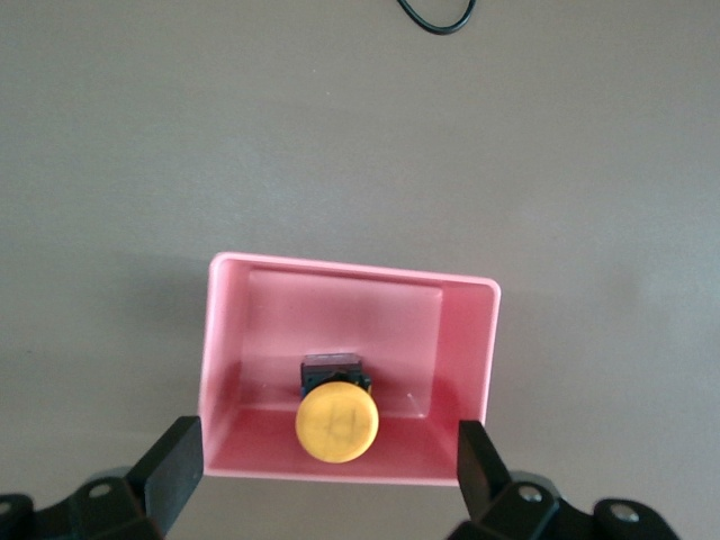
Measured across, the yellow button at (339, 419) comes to 3.9 centimeters.
